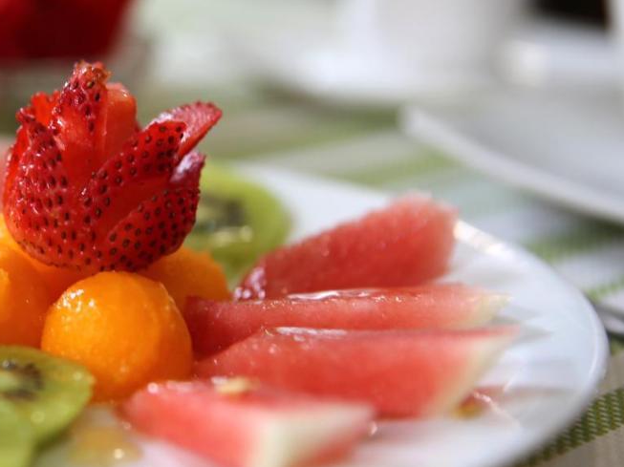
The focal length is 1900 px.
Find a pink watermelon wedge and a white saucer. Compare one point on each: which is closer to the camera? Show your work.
Pink watermelon wedge: at (367, 366), depth ≈ 38.7 cm
White saucer: at (431, 84), depth ≈ 67.9 cm
Compare the depths: 38.7 < 67.9
Answer: pink watermelon wedge
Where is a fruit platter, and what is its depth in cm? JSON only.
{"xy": [53, 332], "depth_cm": 41.1}
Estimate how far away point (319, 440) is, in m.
0.35
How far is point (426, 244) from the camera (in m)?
0.46
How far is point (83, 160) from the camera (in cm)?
42.8
